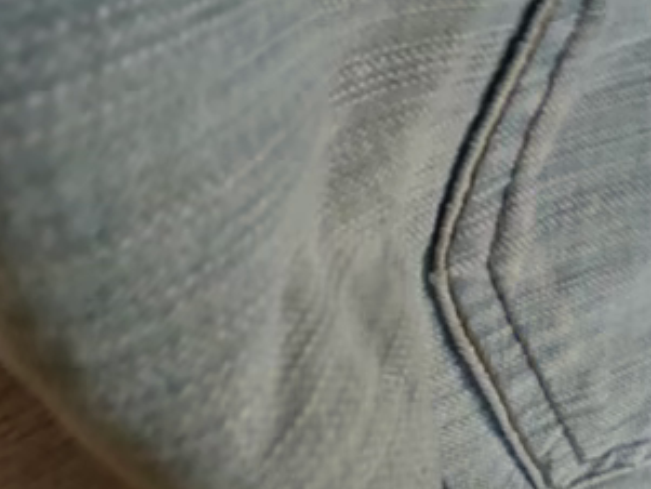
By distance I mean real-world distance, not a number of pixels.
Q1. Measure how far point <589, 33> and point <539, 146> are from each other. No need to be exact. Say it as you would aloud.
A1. twenty-one millimetres

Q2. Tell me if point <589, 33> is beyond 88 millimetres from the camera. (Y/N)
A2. Y

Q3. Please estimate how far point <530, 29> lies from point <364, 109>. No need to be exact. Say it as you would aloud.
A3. thirty-three millimetres

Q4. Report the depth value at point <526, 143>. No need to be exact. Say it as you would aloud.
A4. one hundred twenty-one millimetres

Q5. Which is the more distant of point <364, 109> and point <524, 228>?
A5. point <524, 228>

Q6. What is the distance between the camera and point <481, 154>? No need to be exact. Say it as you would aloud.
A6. one hundred sixteen millimetres

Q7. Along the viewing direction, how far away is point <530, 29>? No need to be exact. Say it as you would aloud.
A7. one hundred nine millimetres

